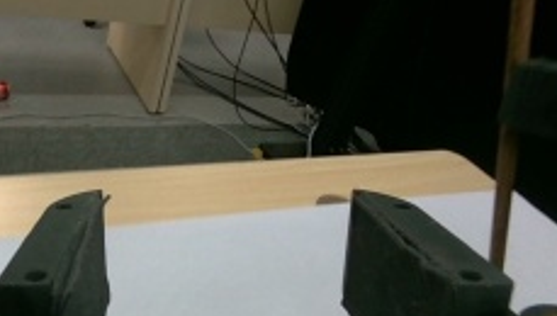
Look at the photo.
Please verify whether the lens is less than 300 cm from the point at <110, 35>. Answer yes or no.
yes

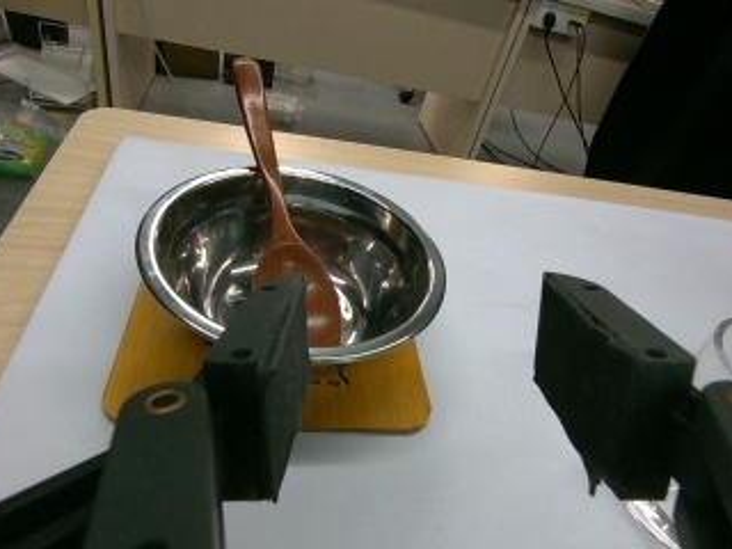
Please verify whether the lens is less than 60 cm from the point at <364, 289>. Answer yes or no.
yes

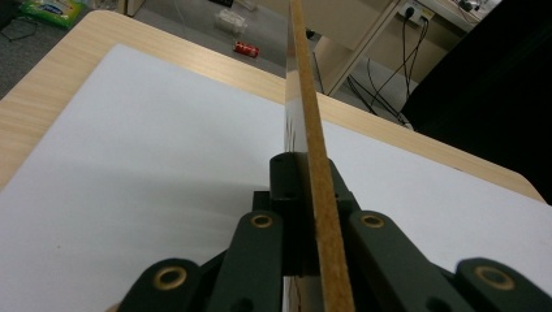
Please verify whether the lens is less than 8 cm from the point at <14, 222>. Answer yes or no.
no

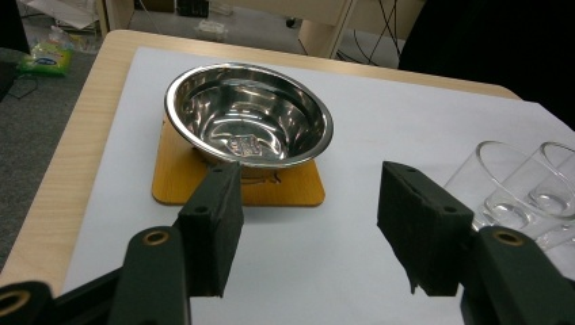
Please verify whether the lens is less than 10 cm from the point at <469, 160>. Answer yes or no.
no

